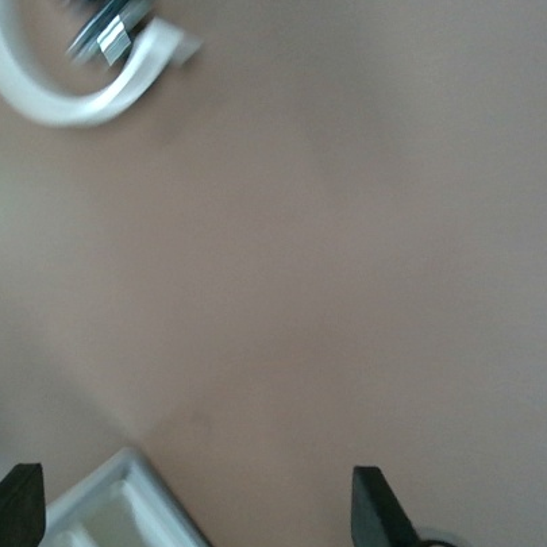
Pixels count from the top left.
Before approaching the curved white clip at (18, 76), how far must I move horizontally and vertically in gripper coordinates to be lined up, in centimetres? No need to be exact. left by 15cm; up by 21cm
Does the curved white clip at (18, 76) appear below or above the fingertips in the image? above
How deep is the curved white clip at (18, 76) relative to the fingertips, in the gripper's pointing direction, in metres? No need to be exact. roughly 0.24m
